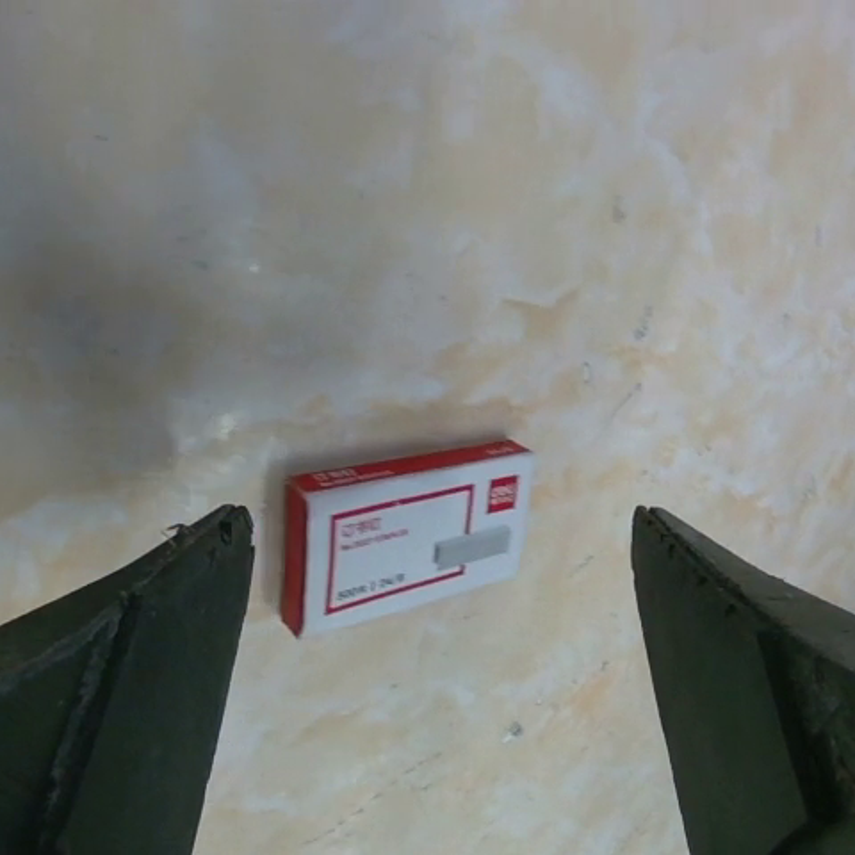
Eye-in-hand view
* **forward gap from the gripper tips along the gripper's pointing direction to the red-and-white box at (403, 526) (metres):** 0.02
